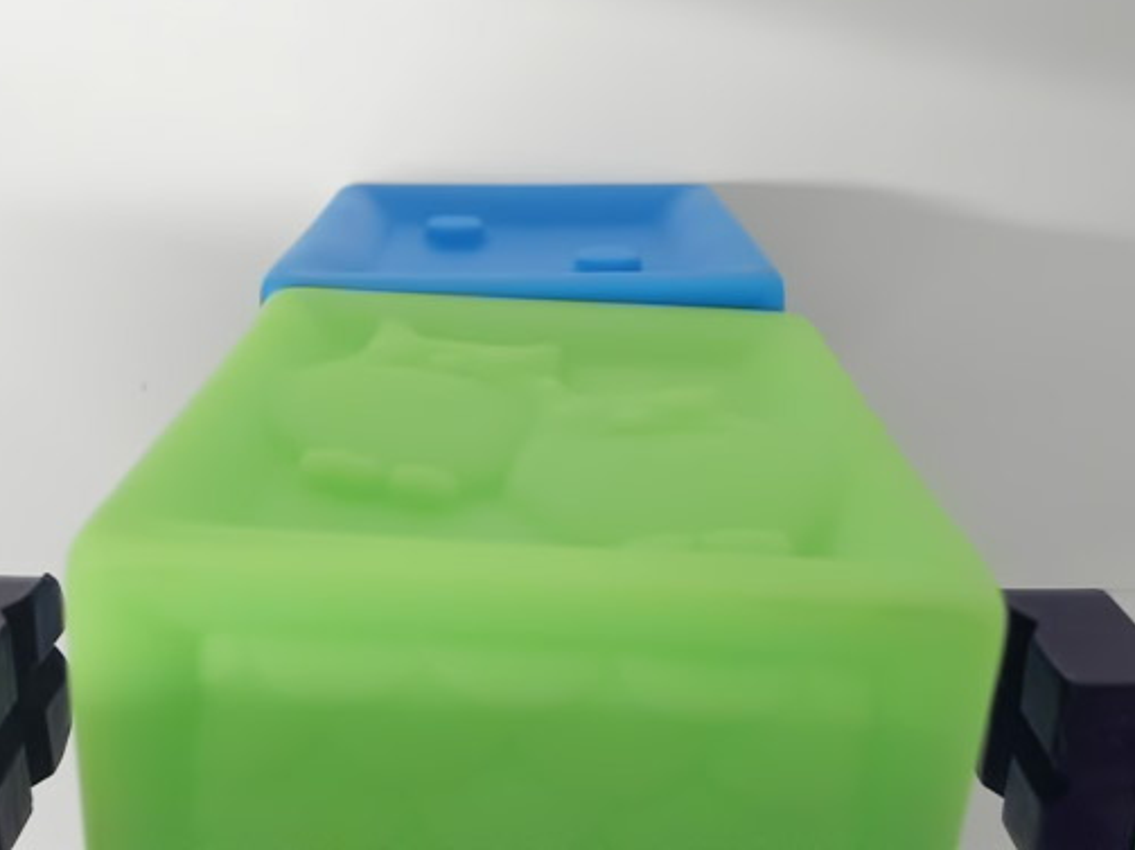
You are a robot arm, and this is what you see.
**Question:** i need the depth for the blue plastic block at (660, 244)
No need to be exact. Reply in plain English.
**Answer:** I'd say 14 cm.

